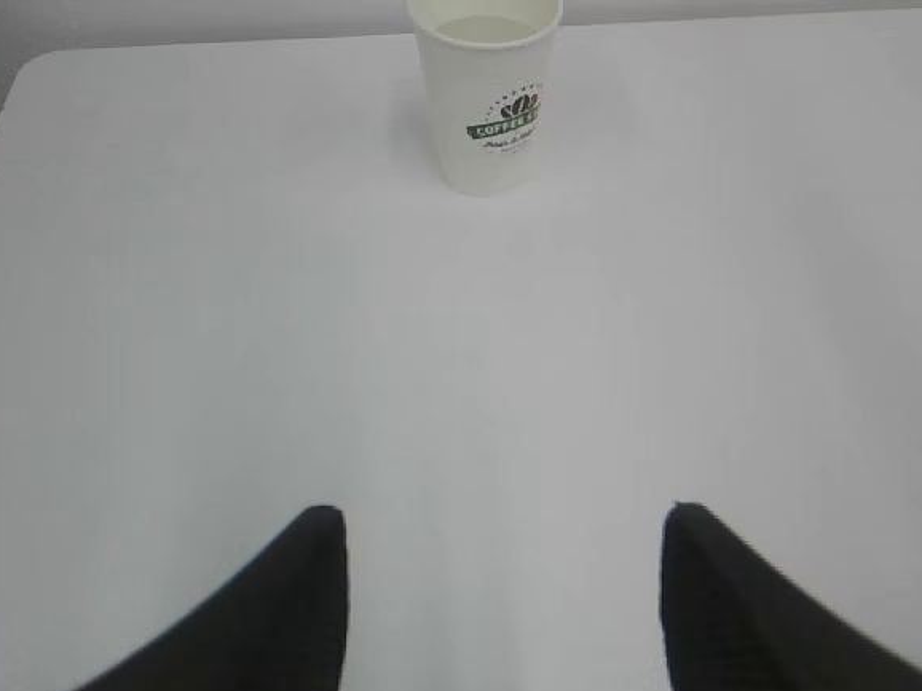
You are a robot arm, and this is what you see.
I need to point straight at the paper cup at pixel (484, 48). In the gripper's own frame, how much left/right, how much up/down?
Left: 0.3 in, then up: 3.0 in.

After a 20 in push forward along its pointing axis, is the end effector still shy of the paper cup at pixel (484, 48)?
No.

